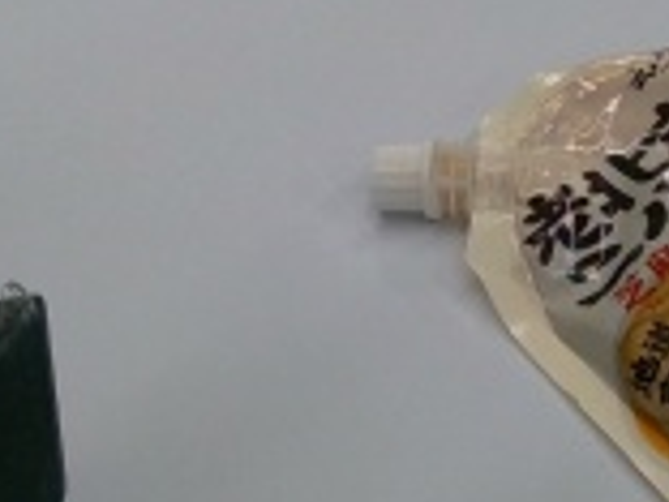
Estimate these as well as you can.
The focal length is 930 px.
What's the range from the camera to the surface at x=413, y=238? ~24.2 centimeters
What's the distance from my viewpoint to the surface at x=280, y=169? ~27.0 centimeters
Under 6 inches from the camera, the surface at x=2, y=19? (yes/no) No
